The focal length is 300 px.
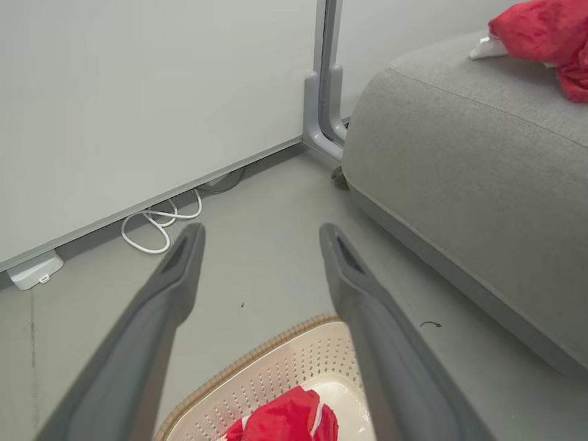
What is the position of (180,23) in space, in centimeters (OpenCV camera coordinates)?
(-19.0, -33.3, 47.6)

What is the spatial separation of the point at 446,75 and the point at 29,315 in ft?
2.70

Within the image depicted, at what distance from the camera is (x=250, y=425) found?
1.187 ft

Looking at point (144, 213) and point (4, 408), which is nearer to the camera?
point (4, 408)

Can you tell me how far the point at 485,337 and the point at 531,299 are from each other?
0.15m

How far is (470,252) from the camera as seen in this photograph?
1.444 ft

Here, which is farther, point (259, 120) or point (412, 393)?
point (259, 120)

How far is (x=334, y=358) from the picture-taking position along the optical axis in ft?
1.36

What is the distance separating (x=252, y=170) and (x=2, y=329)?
64.1 cm

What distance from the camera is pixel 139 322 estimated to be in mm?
68

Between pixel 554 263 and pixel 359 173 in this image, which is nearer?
pixel 554 263

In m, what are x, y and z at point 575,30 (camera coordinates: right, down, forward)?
(0.293, -0.197, 0.308)

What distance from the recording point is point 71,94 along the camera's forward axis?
0.44 m

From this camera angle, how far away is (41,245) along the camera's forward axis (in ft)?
1.79

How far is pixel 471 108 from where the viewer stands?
0.39 meters

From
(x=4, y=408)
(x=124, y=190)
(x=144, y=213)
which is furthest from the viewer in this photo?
(x=144, y=213)

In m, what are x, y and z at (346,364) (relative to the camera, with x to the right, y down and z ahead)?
(0.072, 0.194, 0.415)

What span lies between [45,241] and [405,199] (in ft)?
2.22

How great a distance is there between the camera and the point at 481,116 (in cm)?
37.9

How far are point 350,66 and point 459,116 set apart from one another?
18.44 inches

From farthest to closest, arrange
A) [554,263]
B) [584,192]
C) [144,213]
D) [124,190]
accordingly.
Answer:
[144,213] > [124,190] > [554,263] > [584,192]

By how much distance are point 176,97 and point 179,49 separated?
0.273 ft

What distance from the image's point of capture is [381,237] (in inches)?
26.29
